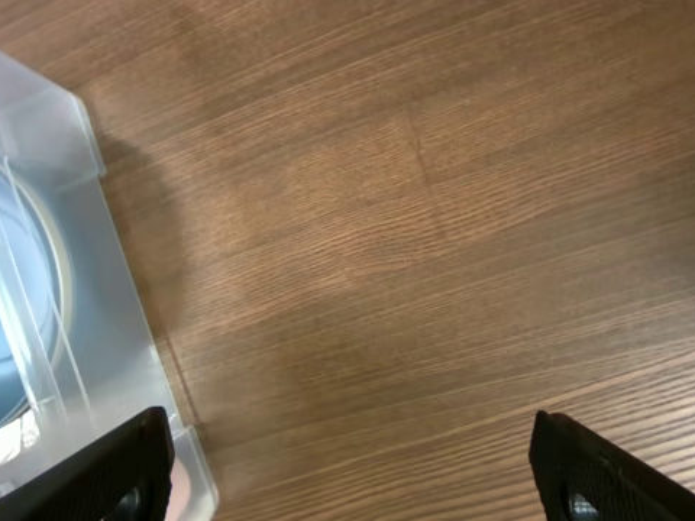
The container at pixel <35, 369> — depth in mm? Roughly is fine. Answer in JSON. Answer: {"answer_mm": 228}
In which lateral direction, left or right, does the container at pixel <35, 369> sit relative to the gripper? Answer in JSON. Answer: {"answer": "left"}
